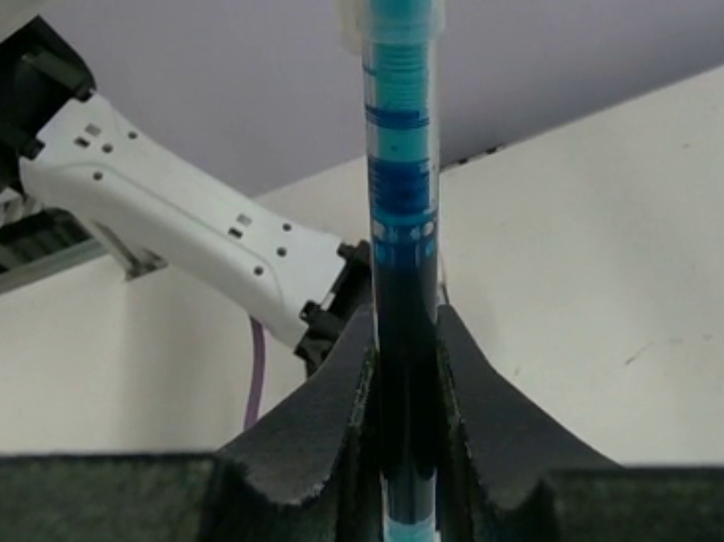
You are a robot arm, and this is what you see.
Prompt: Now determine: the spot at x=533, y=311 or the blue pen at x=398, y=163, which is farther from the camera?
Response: Of the spot at x=533, y=311 and the blue pen at x=398, y=163, the one farther from the camera is the spot at x=533, y=311.

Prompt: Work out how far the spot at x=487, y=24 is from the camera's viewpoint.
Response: The range from the camera to the spot at x=487, y=24 is 26.9 inches.

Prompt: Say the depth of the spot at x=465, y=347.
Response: The picture puts the spot at x=465, y=347 at a depth of 4.9 inches.

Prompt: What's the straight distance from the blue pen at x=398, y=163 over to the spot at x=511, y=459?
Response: Straight-line distance, the blue pen at x=398, y=163 to the spot at x=511, y=459: 1.5 inches.

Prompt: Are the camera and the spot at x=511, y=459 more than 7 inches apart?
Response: No

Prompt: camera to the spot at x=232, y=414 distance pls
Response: Measured from the camera, the spot at x=232, y=414 is 25.3 inches away.

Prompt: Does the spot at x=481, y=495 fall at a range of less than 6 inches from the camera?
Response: Yes

